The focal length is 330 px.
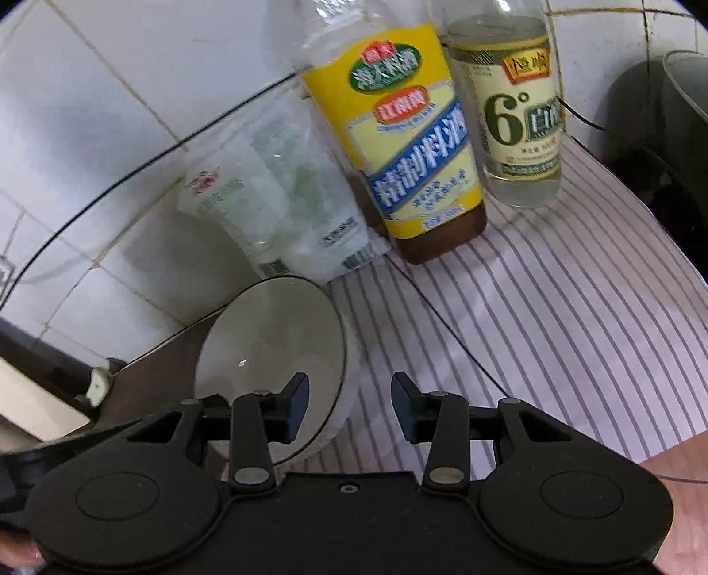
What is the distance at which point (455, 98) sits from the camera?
0.482 ft

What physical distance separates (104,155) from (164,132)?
5.4 centimetres

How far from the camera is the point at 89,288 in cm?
26.5

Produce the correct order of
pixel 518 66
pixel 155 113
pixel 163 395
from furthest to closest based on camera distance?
pixel 163 395 > pixel 155 113 > pixel 518 66

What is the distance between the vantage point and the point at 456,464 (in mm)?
60

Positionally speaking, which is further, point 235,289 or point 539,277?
point 235,289

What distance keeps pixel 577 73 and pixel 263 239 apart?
318mm

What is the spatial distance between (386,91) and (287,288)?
0.433ft

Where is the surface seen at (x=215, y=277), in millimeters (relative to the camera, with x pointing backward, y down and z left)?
(-303, -29, 129)

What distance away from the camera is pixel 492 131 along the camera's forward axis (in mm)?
180

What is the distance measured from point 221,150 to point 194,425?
0.19 m

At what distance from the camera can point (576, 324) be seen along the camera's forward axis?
0.17 metres

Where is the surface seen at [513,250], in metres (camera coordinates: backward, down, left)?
(-0.215, -0.041, -0.120)

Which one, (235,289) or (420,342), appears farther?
(235,289)

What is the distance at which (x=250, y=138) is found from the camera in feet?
0.64

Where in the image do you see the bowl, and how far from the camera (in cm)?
[270, 350], 21.5 cm

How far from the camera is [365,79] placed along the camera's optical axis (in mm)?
130

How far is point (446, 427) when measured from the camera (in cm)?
7.6
